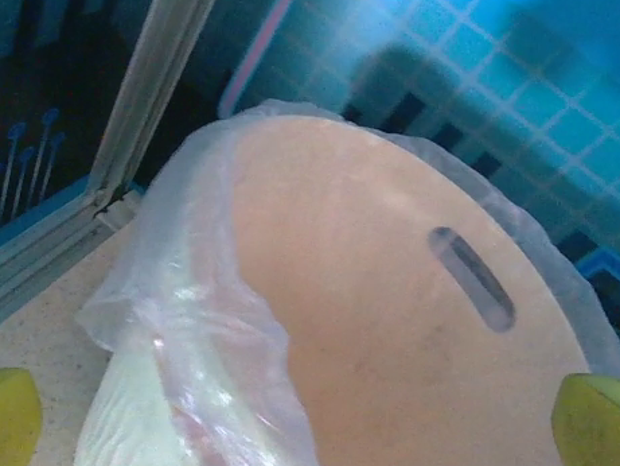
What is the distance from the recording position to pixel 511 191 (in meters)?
0.480

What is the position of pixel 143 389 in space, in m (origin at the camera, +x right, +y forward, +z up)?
(-0.084, 0.263, -0.078)

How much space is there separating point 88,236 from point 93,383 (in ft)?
0.568

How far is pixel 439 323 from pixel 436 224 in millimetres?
79

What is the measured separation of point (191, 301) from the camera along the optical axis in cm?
19.0

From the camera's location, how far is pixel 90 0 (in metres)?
0.384

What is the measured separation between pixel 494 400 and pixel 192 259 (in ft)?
0.878

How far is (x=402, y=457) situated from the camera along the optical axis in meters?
0.423

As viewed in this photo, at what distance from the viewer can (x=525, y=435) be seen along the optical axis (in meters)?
0.352

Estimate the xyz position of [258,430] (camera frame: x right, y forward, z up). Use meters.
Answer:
(-0.017, 0.172, -0.064)

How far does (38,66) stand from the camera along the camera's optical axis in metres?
0.386

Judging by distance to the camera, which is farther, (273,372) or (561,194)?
(561,194)

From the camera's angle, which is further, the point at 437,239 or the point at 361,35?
the point at 361,35

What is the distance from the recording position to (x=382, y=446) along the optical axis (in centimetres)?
44.4

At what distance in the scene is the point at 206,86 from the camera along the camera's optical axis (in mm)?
537

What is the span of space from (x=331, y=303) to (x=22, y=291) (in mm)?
287

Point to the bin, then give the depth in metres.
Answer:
(396,327), 0.441 metres

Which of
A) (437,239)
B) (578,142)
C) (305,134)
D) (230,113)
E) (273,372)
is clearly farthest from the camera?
(230,113)

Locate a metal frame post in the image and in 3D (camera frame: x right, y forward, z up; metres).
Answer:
(174, 31), at (-0.132, 0.491, 0.195)
